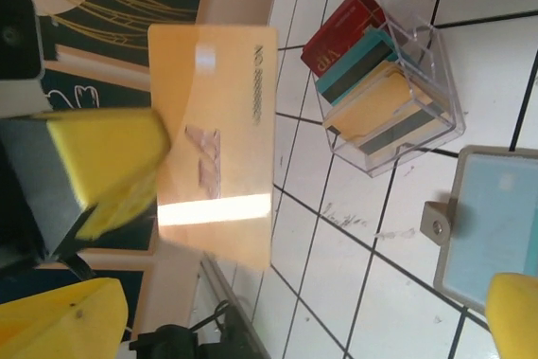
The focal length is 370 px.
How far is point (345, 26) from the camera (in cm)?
30.7
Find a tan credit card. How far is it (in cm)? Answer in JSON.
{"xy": [214, 73], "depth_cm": 12.6}
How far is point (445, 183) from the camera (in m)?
0.277
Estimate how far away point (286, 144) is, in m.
0.519
